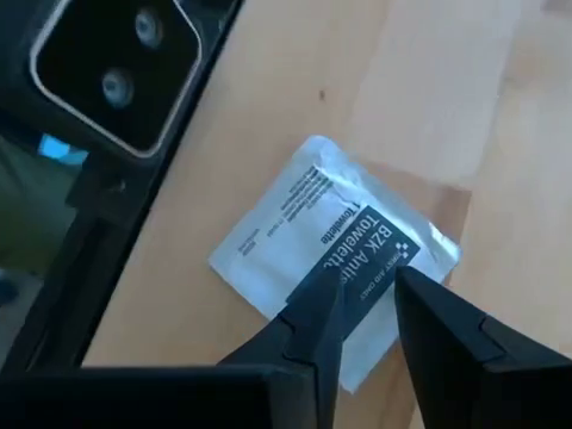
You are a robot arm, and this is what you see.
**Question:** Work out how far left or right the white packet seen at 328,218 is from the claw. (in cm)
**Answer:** Left by 1.3 cm

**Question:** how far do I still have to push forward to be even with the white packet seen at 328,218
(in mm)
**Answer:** About 5 mm

